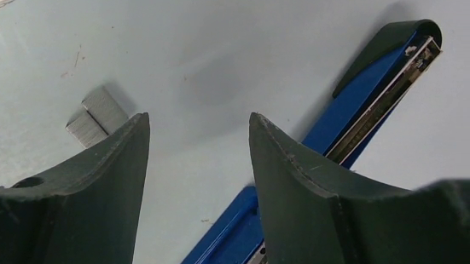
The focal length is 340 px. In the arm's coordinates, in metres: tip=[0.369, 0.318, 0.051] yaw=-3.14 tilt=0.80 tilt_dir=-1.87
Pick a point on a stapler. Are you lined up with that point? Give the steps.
Stapler: pixel (368, 100)
Spot straight below the gripper: (181, 106)
Gap right in the image ≈ 0.098 m
Gap up in the image ≈ 0.003 m
Image right, in the arm's axes = (cos(yaw), sin(yaw)) = (cos(-3.14), sin(-3.14)) = (-1.000, -0.002)
Image up, in the arm's axes = (-sin(yaw), cos(yaw)) = (0.002, -1.000)
Move = gap right × image right + gap up × image up = 0.098 × (-1.000, -0.002) + 0.003 × (0.002, -1.000) = (-0.098, -0.003) m
Goal = tip + move = (0.369, 0.318) + (-0.098, -0.003) = (0.271, 0.315) m
Distance to move = √((-0.098)² + (-0.003)²) = 0.098 m
Lined up (within 0.02 m)? 0.098 ≥ 0.02, so no
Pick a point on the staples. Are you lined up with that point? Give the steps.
Staples: pixel (106, 105)
Spot straight below the gripper: (181, 106)
Gap right in the image ≈ -0.039 m
Gap up in the image ≈ 0.003 m
Image right, in the arm's axes = (cos(yaw), sin(yaw)) = (cos(-3.14), sin(-3.14)) = (-1.000, -0.002)
Image up, in the arm's axes = (-sin(yaw), cos(yaw)) = (0.002, -1.000)
Move = gap right × image right + gap up × image up = -0.039 × (-1.000, -0.002) + 0.003 × (0.002, -1.000) = (0.039, -0.003) m
Goal = tip + move = (0.369, 0.318) + (0.039, -0.003) = (0.408, 0.315) m
Distance to move = √(0.039² + (-0.003)²) = 0.039 m
Lined up (within 0.02 m)? 0.039 ≥ 0.02, so no
